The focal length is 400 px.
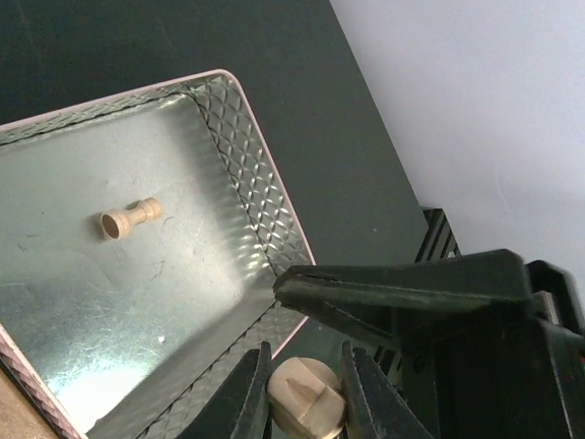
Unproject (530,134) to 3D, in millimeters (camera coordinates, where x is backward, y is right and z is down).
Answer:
(-466, 284, -101)

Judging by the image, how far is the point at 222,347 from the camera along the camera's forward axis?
275 millimetres

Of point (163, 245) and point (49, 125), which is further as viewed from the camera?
point (163, 245)

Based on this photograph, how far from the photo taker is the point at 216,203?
0.284 meters

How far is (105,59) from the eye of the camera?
23.9cm

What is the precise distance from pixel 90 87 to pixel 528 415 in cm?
25.4

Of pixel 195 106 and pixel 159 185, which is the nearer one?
pixel 159 185

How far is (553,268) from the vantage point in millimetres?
139

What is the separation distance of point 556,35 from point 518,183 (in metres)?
0.184

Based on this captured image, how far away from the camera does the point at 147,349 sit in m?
0.236

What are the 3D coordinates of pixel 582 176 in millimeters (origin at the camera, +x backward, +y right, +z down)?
(-465, 349, -52)

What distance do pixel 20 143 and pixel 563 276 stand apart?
0.245 meters

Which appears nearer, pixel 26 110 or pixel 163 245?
pixel 26 110

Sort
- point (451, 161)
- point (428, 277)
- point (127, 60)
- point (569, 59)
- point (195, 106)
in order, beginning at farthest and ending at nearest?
1. point (451, 161)
2. point (569, 59)
3. point (195, 106)
4. point (127, 60)
5. point (428, 277)

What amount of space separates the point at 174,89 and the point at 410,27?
12.78 inches

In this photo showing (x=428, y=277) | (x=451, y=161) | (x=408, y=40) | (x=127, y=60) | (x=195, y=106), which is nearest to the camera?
(x=428, y=277)

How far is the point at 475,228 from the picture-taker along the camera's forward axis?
0.588 metres

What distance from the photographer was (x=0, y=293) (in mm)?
187

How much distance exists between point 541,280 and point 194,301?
20.0 cm

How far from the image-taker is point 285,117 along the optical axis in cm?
35.1

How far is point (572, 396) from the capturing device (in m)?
0.106

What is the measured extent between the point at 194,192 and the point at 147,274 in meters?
0.063

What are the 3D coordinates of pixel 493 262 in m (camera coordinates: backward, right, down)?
(-0.125, 0.064, 0.014)
